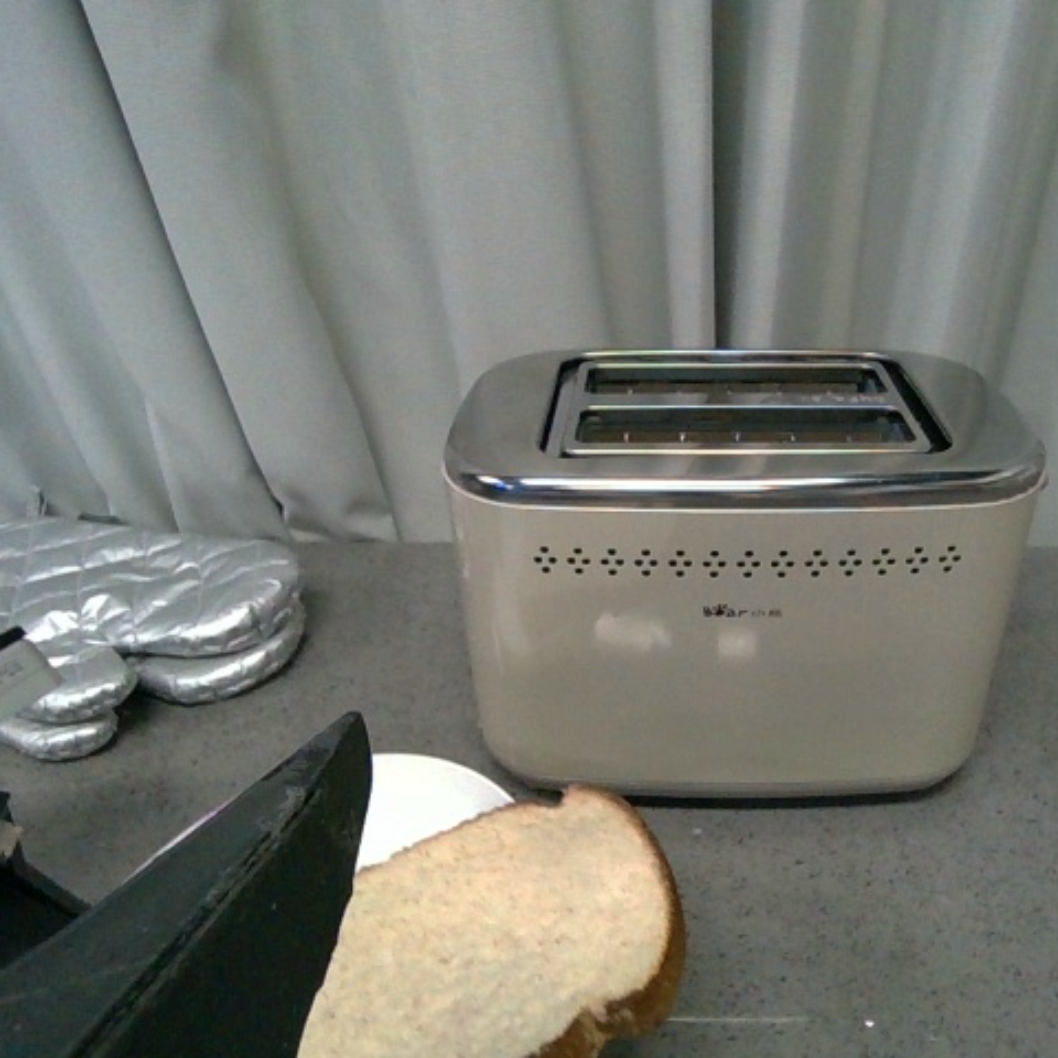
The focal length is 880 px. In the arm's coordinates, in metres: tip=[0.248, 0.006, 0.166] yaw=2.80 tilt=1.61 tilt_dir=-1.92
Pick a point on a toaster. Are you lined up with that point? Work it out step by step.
Toaster: at (741, 596)
Where the gripper would land if it went straight down: below the picture
Gap right in the picture ~ 0.029 m
Gap up in the picture ~ 0.227 m
Picture right, in the arm's axes = (cos(yaw), sin(yaw)) = (cos(2.80), sin(2.80)) = (-0.942, 0.335)
Picture up, in the arm's axes = (-sin(yaw), cos(yaw)) = (-0.335, -0.942)
Move = gap right * picture right + gap up * picture up = 0.029 * (-0.942, 0.335) + 0.227 * (-0.335, -0.942) = (-0.103, -0.204) m
New position = tip + move = (0.248, 0.006) + (-0.103, -0.204) = (0.145, -0.198) m
Length of the move = sqrt((-0.103)**2 + (-0.204)**2) = 0.229 m
Lined up (within 0.02 m)? 0.229 >= 0.02, so no
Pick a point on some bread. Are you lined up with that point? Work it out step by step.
Bread: at (508, 926)
Where the gripper would land if it went straight down: below the picture
Gap right in the picture ~ -0.057 m
Gap up in the picture ~ 0.116 m
Picture right, in the arm's axes = (cos(yaw), sin(yaw)) = (cos(2.80), sin(2.80)) = (-0.942, 0.335)
Picture up, in the arm's axes = (-sin(yaw), cos(yaw)) = (-0.335, -0.942)
Move = gap right * picture right + gap up * picture up = -0.057 * (-0.942, 0.335) + 0.116 * (-0.335, -0.942) = (0.015, -0.128) m
New position = tip + move = (0.248, 0.006) + (0.015, -0.128) = (0.263, -0.122) m
Length of the move = sqrt(0.015**2 + (-0.128)**2) = 0.129 m
Lined up (within 0.02 m)? 0.129 >= 0.02, so no
